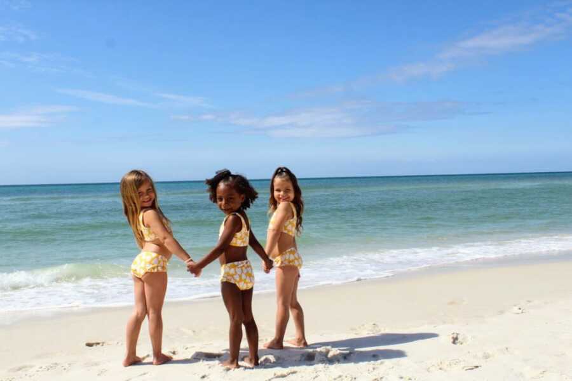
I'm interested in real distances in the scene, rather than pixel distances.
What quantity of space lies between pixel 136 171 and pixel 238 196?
84 cm

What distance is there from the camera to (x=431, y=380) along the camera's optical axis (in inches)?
129

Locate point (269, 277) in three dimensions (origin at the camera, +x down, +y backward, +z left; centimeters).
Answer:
(142, -769, 27)

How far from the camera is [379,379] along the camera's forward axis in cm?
333

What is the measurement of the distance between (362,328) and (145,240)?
2.44m

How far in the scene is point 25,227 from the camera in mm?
15789

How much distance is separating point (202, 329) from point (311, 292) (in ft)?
6.74

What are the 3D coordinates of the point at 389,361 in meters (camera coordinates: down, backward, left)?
(1.35, -3.69, -0.82)

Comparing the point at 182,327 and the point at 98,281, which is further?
the point at 98,281

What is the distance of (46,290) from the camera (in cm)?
703

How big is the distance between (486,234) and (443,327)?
8.97 meters

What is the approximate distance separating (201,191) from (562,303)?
51.3m

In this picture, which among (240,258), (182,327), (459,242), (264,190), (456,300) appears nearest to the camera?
(240,258)

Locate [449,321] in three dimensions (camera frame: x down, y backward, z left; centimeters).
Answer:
(139, -495, -173)

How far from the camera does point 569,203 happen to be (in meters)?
22.7

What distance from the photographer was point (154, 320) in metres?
3.62

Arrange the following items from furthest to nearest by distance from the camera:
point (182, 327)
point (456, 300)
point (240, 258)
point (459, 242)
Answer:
point (459, 242) → point (456, 300) → point (182, 327) → point (240, 258)

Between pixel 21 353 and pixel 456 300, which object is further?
pixel 456 300

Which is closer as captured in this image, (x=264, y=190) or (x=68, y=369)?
(x=68, y=369)

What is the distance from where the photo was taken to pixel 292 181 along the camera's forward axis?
13.0 feet

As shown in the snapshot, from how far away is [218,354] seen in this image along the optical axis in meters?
3.91

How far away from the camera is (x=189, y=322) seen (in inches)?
203

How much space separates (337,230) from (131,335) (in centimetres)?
1083
